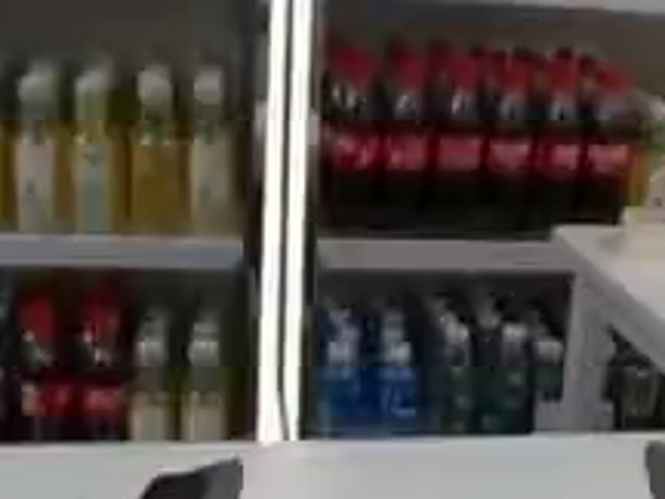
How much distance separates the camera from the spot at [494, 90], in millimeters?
approx. 1379 mm
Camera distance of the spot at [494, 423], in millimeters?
approx. 1444 mm
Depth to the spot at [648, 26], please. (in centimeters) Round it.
approx. 168 cm
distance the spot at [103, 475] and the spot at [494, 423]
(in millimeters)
approx. 951 mm
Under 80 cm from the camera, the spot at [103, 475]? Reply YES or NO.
YES
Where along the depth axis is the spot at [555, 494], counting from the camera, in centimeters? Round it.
approx. 57 cm
